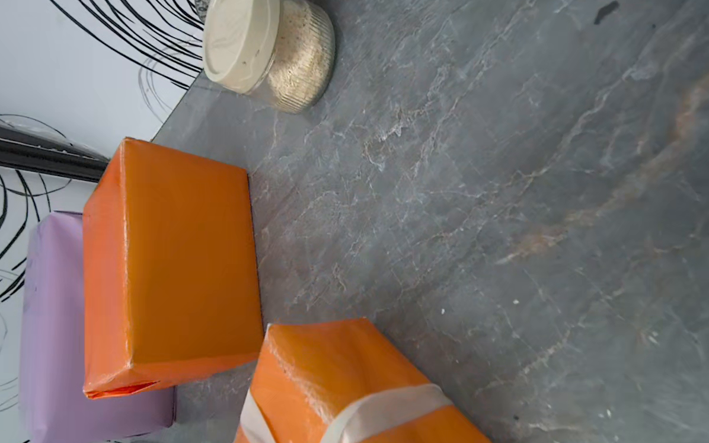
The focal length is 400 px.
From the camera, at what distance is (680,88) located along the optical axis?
0.154 meters

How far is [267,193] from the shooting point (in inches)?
15.66

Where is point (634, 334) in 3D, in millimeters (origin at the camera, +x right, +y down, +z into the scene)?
(119, 45, 151)

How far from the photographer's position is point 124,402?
47.7 centimetres

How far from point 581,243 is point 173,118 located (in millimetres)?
589

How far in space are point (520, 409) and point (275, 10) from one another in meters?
0.283

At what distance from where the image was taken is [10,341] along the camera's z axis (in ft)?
2.155

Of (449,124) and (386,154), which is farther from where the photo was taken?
(386,154)

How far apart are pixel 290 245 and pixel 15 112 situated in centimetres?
59.5

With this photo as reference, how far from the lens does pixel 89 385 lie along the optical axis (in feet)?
1.229

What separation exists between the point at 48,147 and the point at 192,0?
413 millimetres

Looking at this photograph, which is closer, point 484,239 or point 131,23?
point 484,239

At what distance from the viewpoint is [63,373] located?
0.448 m

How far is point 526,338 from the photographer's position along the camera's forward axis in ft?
0.611

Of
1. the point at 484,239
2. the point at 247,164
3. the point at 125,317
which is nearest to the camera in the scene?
the point at 484,239

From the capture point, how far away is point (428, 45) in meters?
0.265

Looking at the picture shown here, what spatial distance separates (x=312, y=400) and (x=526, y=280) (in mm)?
119

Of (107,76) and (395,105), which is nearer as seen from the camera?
(395,105)

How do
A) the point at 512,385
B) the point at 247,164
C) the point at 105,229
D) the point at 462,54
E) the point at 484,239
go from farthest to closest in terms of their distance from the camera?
the point at 247,164, the point at 105,229, the point at 462,54, the point at 484,239, the point at 512,385

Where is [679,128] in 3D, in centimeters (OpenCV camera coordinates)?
(13.3, -3.5, 15.2)

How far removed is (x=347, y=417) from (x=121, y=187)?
275 mm

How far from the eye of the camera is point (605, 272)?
0.537 feet

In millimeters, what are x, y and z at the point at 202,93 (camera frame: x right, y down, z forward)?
(-185, -144, 550)
